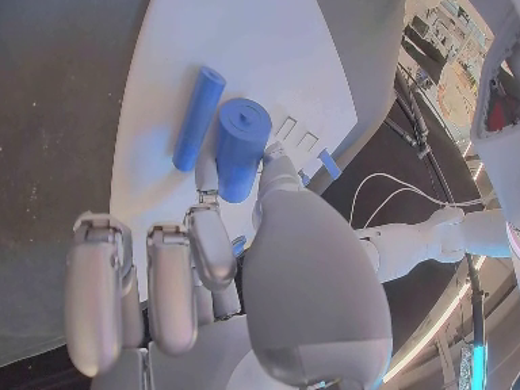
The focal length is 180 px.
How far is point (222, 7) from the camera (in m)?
0.06
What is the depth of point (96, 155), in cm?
8.0
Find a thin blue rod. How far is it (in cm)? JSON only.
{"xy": [198, 117], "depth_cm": 8.5}
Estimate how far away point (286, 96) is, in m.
0.14
